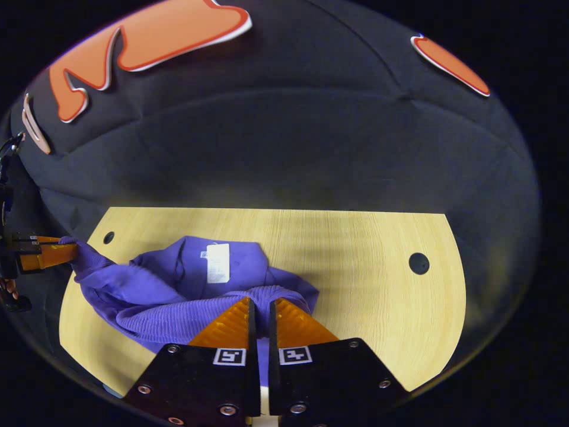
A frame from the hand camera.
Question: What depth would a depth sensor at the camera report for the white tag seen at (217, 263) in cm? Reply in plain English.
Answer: The white tag seen at (217, 263) sits about 34.0 centimetres away.

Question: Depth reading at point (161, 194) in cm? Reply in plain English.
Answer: Close to 39.3 centimetres.

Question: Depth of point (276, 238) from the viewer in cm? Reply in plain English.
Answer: The camera is 38.6 centimetres from point (276, 238).

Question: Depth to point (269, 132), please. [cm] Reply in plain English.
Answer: Roughly 22.7 centimetres.

